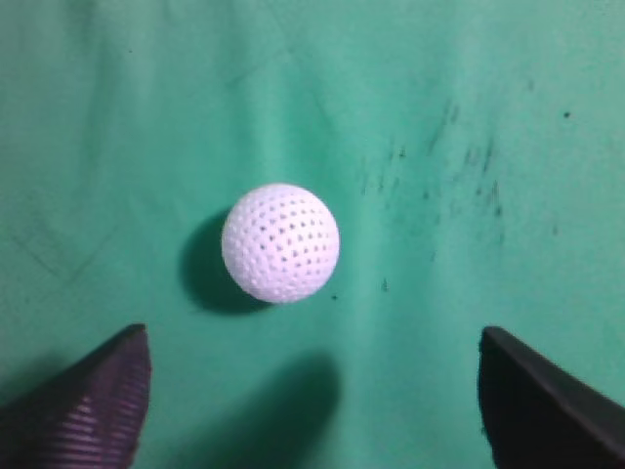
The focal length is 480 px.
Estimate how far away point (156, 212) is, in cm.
19.2
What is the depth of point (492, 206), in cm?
18.8
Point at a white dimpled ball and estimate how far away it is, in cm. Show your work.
Pixel: (280, 241)
Edges: (280, 184), (280, 302)
Size in pixels = 302 - 184 = 118 px
True size ~ 4.0 cm
Distance from the camera = focal length * true size / size in pixels = 480 * 4.0 / 118 = 16.3 cm
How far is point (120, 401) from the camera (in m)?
0.10
